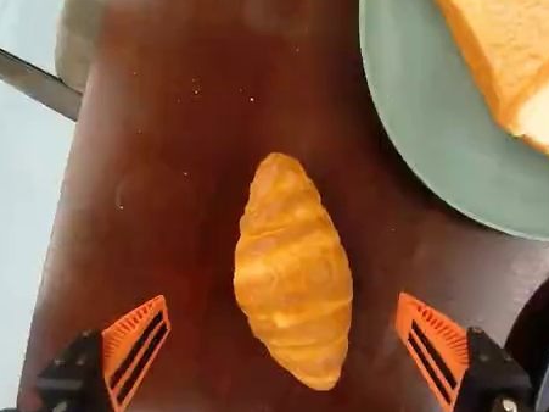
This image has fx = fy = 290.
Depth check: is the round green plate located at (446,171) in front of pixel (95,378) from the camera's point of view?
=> no
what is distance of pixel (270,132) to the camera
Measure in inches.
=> ~7.5 in
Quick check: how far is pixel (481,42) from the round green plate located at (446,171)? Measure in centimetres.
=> ~7.0 cm
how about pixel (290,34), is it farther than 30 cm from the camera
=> no
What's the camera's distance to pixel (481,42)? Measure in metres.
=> ~0.167 m
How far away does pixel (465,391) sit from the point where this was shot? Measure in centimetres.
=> ~10.3 cm
